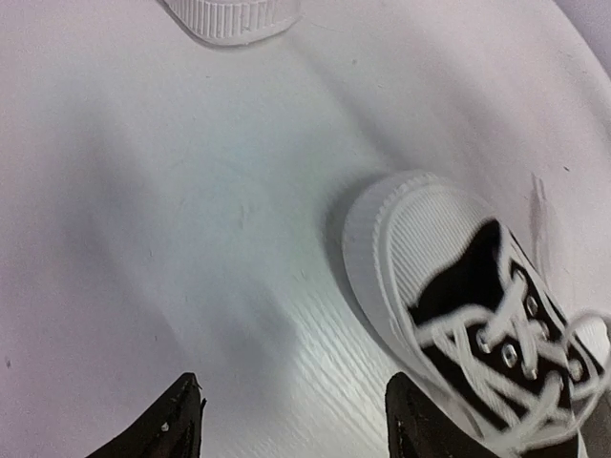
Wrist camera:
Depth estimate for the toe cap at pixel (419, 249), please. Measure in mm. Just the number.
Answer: 129
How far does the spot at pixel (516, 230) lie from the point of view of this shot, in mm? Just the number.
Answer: 198
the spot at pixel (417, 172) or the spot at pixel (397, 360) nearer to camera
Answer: spot at pixel (397, 360)
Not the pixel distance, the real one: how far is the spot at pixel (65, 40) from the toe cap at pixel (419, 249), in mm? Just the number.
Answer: 251
